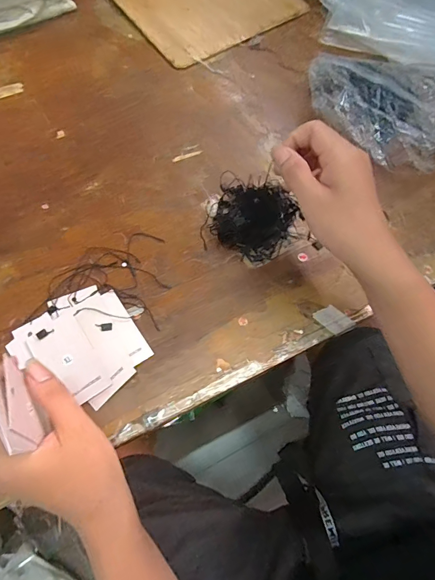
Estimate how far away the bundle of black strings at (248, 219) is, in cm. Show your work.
Endpoints: (206, 219), (303, 219)
Actual size: about 10.8 cm
Size in the image = 303 - 206 = 97 px
Focal length: about 380 px
Distance = focal length * actual size / size in the image = 380 * 10.8 / 97 = 42.3 cm
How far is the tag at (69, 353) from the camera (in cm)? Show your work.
Endpoints: (44, 313), (98, 394)
Actual size: about 9.0 cm
Size in the image = sqrt((98 - 44)^2 + (394 - 313)^2) = 97 px
Distance = focal length * actual size / size in the image = 380 * 9.0 / 97 = 35.3 cm
